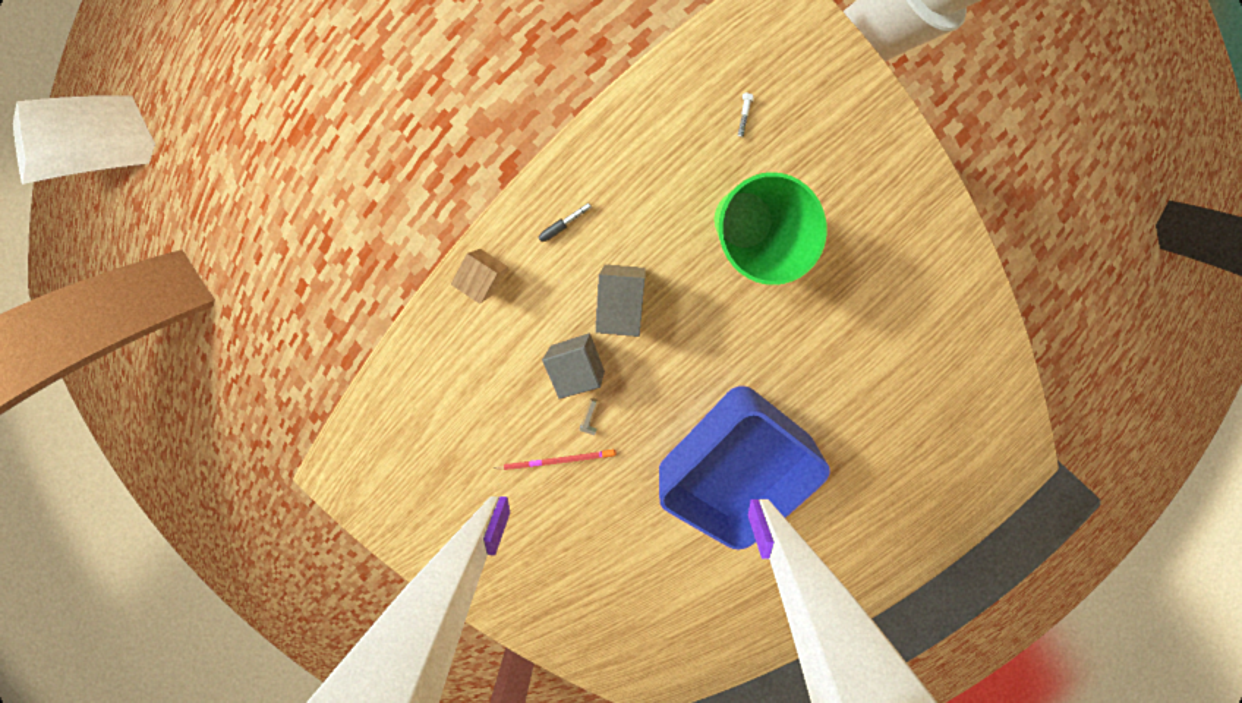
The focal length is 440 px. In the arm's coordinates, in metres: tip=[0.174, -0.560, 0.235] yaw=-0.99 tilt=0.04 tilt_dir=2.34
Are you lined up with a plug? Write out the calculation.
Plug: pixel (563, 224)
Spot straight below the gripper: (642, 293)
Error right in the image ≈ -0.074 m
Error up in the image ≈ 0.055 m
Image right, in the arm's axes = (cos(yaw), sin(yaw)) = (cos(-0.99), sin(-0.99)) = (0.549, -0.836)
Image up, in the arm's axes = (-sin(yaw), cos(yaw)) = (0.836, 0.549)
Move = error right · image right + error up · image up = -0.074 · (0.549, -0.836) + 0.055 · (0.836, 0.549) = (0.005, 0.092) m
New position = tip + move = (0.174, -0.560) + (0.005, 0.092) = (0.179, -0.468) m
Distance to move = √(0.005² + 0.092²) = 0.092 m
Lined up (within 0.02 m)? 0.092 ≥ 0.02, so no
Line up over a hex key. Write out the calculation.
Hex key: pixel (589, 418)
Spot straight below the gripper: (642, 293)
Error right in the image ≈ -0.053 m
Error up in the image ≈ -0.143 m
Image right, in the arm's axes = (cos(yaw), sin(yaw)) = (cos(-0.99), sin(-0.99)) = (0.549, -0.836)
Image up, in the arm's axes = (-sin(yaw), cos(yaw)) = (0.836, 0.549)
Move = error right · image right + error up · image up = -0.053 · (0.549, -0.836) + (-0.143) · (0.836, 0.549) = (-0.149, -0.034) m
New position = tip + move = (0.174, -0.560) + (-0.149, -0.034) = (0.025, -0.594) m
Distance to move = √((-0.149)² + (-0.034)²) = 0.153 m
Already lined up (within 0.02 m)? 0.153 ≥ 0.02, so no
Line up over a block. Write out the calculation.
Block: pixel (620, 300)
Spot straight below the gripper: (642, 293)
Error right in the image ≈ -0.018 m
Error up in the image ≈ -0.006 m
Image right, in the arm's axes = (cos(yaw), sin(yaw)) = (cos(-0.99), sin(-0.99)) = (0.549, -0.836)
Image up, in the arm's axes = (-sin(yaw), cos(yaw)) = (0.836, 0.549)
Move = error right · image right + error up · image up = -0.018 · (0.549, -0.836) + (-0.006) · (0.836, 0.549) = (-0.015, 0.012) m
New position = tip + move = (0.174, -0.560) + (-0.015, 0.012) = (0.159, -0.548) m
Distance to move = √((-0.015)² + 0.012²) = 0.019 m
Already lined up (within 0.02 m)? 0.019 < 0.02, so yes
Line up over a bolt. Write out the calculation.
Bolt: pixel (744, 114)
Spot straight below the gripper: (642, 293)
Error right in the image ≈ 0.090 m
Error up in the image ≈ 0.160 m
Image right, in the arm's axes = (cos(yaw), sin(yaw)) = (cos(-0.99), sin(-0.99)) = (0.549, -0.836)
Image up, in the arm's axes = (-sin(yaw), cos(yaw)) = (0.836, 0.549)
Move = error right · image right + error up · image up = 0.090 · (0.549, -0.836) + 0.160 · (0.836, 0.549) = (0.183, 0.013) m
New position = tip + move = (0.174, -0.560) + (0.183, 0.013) = (0.357, -0.547) m
Distance to move = √(0.183² + 0.013²) = 0.183 m
Already lined up (within 0.02 m)? 0.183 ≥ 0.02, so no
